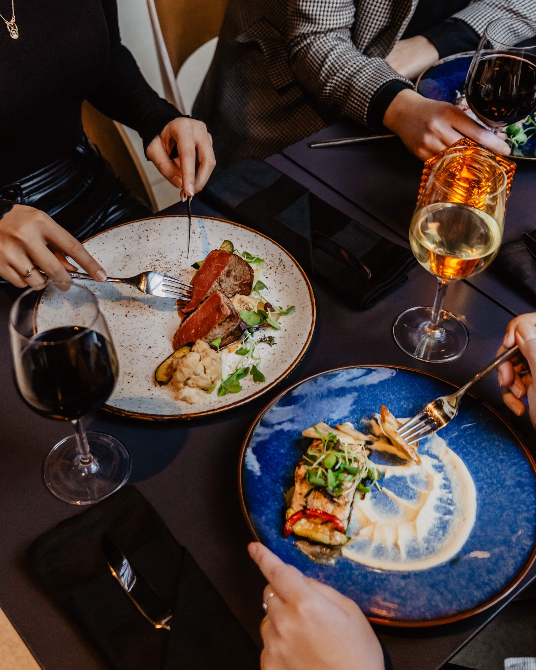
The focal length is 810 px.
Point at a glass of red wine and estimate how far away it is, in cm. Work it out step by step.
Pixel: (70, 384)
Edges: (48, 281), (94, 500)
Size in pixels = √((94 − 48)² + (500 − 281)²) = 224 px
True size ≈ 18.6 cm
Distance = focal length × true size ÷ size in pixels = 810 × 18.6 ÷ 224 = 67.3 cm
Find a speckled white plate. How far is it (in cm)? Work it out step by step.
Pixel: (162, 316)
Edges: (100, 304), (315, 316)
Size in pixels = √((315 − 100)² + (316 − 304)²) = 215 px
True size ≈ 23.2 cm
Distance = focal length × true size ÷ size in pixels = 810 × 23.2 ÷ 215 = 87.4 cm
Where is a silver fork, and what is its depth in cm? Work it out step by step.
Pixel: (151, 285)
Edges: (41, 273), (191, 290)
Size in pixels = √((191 − 41)² + (290 − 273)²) = 151 px
True size ≈ 16.2 cm
Distance = focal length × true size ÷ size in pixels = 810 × 16.2 ÷ 151 = 86.9 cm
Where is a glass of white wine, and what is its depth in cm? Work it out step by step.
Pixel: (453, 246)
Edges: (425, 358), (477, 151)
Size in pixels = √((477 − 425)² + (358 − 151)²) = 213 px
True size ≈ 20.7 cm
Distance = focal length × true size ÷ size in pixels = 810 × 20.7 ÷ 213 = 78.7 cm
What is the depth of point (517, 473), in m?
0.706
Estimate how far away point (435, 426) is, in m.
0.738
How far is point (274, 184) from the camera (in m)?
0.995
